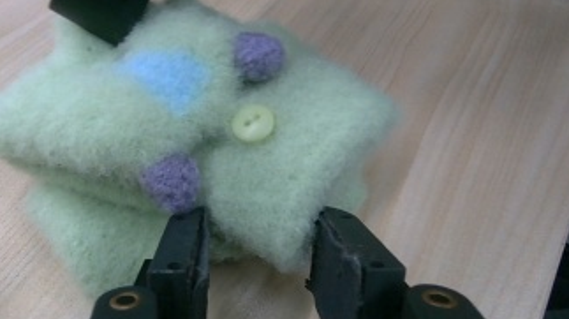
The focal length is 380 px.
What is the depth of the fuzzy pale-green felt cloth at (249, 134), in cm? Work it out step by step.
Real span ≈ 9.6 cm
Edges: (12, 162), (394, 117)
Span in the image = √((394 − 12)² + (162 − 117)²) = 385 px
Distance from the camera = focal length × real span / span in the image = 380 × 9.6 / 385 = 9.5 cm
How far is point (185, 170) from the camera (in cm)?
8.7
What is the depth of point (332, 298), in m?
0.084
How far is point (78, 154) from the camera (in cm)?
8.4
